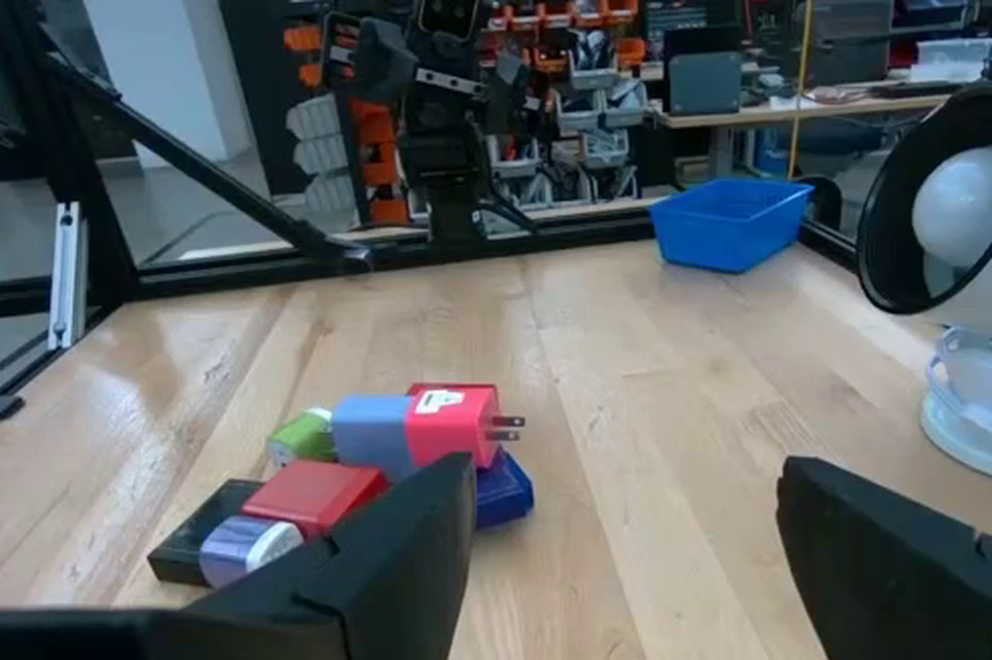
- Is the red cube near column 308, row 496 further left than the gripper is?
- Yes
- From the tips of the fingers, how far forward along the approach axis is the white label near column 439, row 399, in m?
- 0.211 m or so.
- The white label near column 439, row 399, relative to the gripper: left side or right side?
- My answer: left.
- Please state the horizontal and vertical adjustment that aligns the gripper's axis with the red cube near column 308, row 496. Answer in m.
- Move 0.136 m left and 0.118 m down.
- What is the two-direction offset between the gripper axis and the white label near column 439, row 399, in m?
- Go 0.073 m left and 0.078 m down.
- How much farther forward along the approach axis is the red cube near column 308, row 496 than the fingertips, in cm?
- I'd say 18.4 cm.
